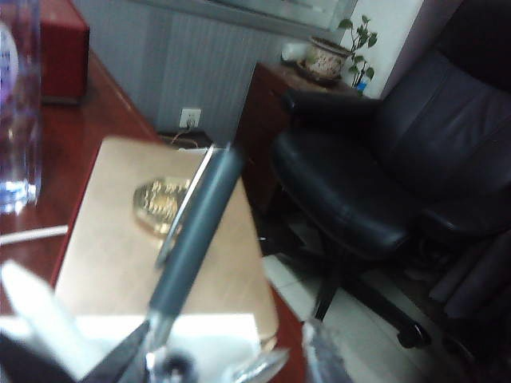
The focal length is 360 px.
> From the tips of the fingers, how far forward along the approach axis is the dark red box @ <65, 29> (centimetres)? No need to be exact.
36 centimetres.
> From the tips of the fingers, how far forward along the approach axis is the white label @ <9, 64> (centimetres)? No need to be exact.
17 centimetres.
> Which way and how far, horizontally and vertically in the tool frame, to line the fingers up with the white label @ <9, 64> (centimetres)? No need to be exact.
Move the gripper 15 centimetres left and 4 centimetres up.
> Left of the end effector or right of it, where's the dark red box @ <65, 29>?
The dark red box @ <65, 29>? left.
